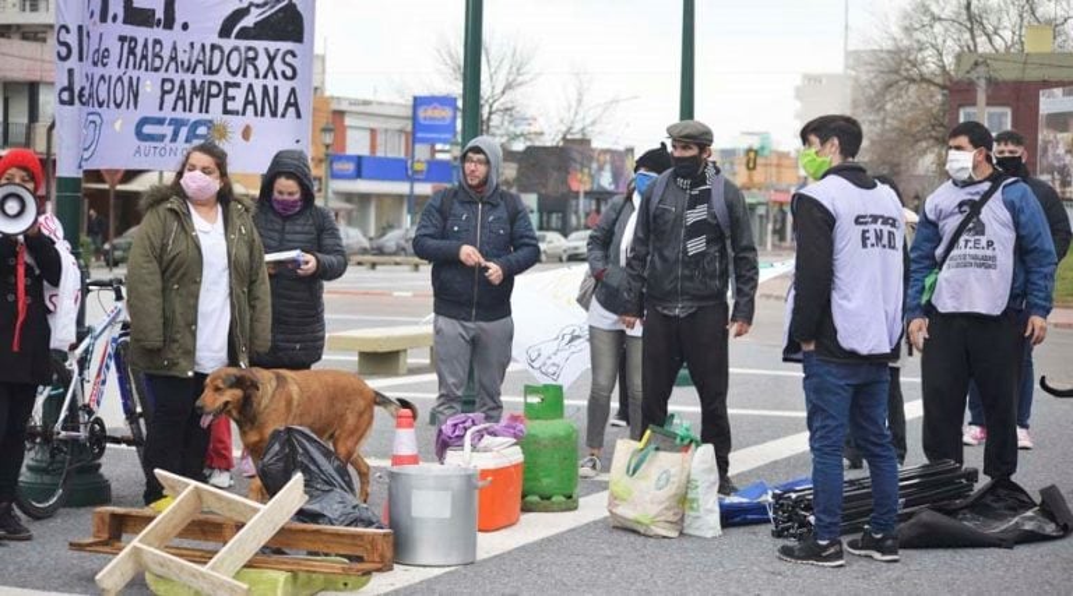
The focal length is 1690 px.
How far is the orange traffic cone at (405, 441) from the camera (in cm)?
798.0
